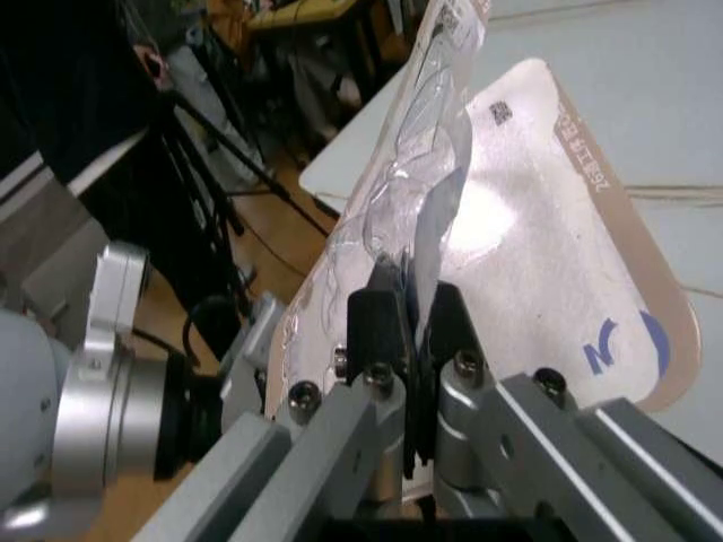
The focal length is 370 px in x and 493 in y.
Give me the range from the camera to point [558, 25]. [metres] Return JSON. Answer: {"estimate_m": 0.595}
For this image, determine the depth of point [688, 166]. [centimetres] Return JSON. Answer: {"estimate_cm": 34.4}
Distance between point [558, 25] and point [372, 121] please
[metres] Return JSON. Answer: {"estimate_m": 0.332}
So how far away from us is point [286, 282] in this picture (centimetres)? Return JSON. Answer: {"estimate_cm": 192.8}
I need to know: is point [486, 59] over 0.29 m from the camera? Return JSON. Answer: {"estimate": true}
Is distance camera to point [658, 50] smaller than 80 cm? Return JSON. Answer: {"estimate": true}
